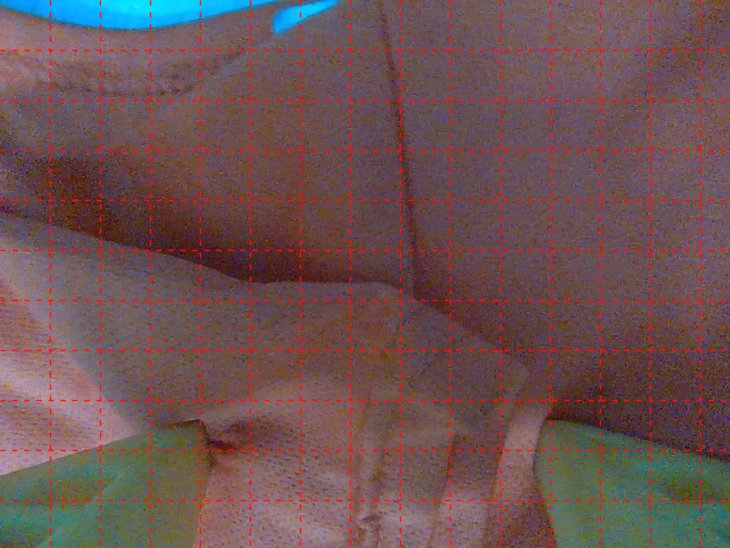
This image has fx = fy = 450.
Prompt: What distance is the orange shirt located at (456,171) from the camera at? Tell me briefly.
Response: 9.0 centimetres.

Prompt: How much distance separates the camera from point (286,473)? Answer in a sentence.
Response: It's about 8.9 centimetres away.

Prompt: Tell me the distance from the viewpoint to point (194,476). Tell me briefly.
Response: Close to 8.7 centimetres.

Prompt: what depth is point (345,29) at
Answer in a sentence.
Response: The camera is 9.0 centimetres from point (345,29).

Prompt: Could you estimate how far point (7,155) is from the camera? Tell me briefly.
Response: 10.0 centimetres, roughly.

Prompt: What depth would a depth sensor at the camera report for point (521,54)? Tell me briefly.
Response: Maybe 8.7 centimetres.

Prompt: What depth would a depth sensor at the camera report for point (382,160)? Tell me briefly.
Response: Approximately 9.2 centimetres.

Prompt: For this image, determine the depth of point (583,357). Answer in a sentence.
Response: The depth is 9.0 centimetres.

